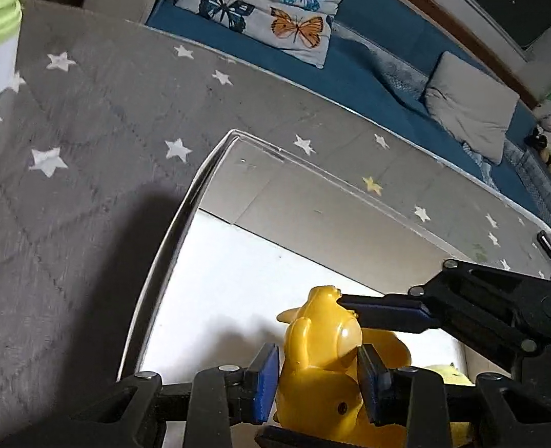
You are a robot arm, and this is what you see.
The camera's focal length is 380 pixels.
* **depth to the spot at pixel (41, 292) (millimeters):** 171
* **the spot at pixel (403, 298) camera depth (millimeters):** 169
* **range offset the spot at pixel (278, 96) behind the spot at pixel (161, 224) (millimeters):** 166
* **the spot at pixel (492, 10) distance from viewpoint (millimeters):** 2155
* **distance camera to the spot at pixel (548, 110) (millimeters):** 2144
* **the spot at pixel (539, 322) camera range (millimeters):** 130
